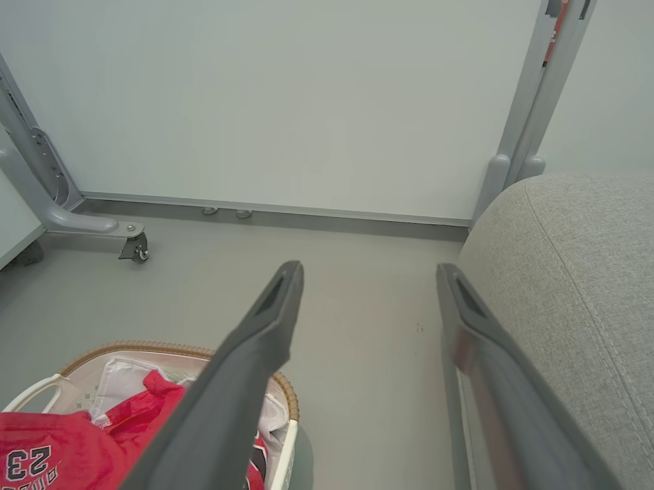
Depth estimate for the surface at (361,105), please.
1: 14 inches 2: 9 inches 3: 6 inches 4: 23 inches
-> 4
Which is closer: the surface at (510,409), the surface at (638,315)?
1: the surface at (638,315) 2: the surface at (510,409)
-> 2
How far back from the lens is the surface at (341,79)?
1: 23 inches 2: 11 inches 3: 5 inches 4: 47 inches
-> 1
